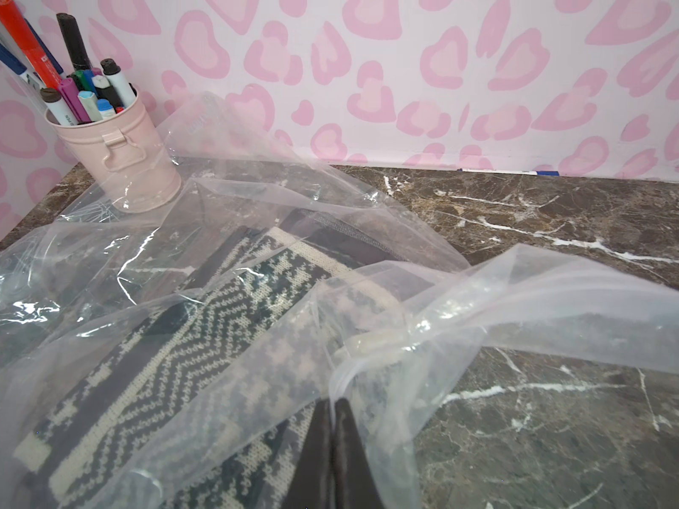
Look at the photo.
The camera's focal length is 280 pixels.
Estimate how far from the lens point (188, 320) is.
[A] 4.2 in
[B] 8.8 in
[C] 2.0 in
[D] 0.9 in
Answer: B
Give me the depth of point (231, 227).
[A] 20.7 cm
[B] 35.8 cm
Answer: B
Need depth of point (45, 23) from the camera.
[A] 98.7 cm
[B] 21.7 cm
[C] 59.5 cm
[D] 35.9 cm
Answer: D
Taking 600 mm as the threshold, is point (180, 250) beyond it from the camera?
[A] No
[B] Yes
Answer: A
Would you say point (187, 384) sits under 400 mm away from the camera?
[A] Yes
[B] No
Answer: A
